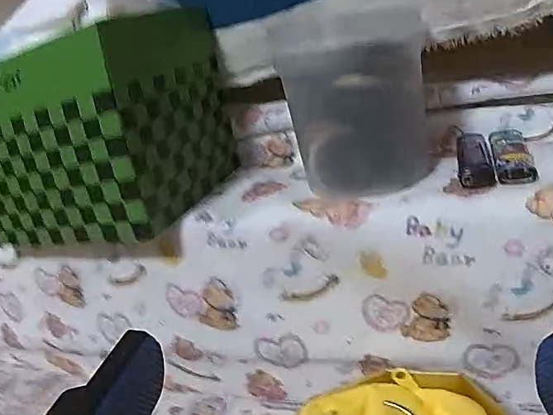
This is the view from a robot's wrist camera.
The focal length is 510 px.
Which is the wider of the two in real life, the translucent cup or the green checkered tissue box near column 95, row 135?
Answer:
green checkered tissue box
In this photo, with respect to the translucent cup, does the green checkered tissue box near column 95, row 135 appear left or right?
Answer:
left
